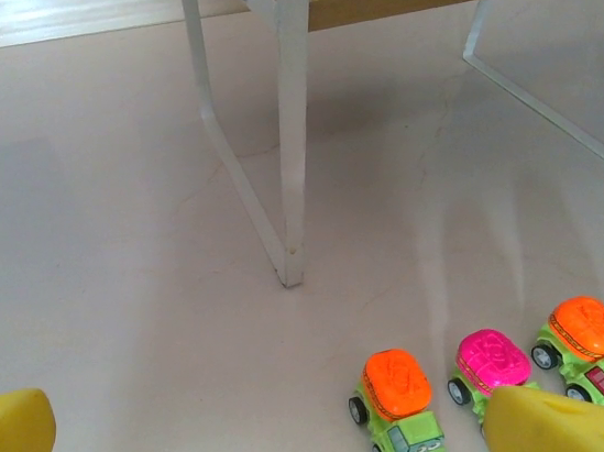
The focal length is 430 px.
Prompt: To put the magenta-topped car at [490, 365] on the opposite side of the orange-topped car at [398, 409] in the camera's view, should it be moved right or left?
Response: Left.

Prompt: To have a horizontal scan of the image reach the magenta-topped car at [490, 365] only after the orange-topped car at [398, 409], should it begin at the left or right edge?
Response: Left.

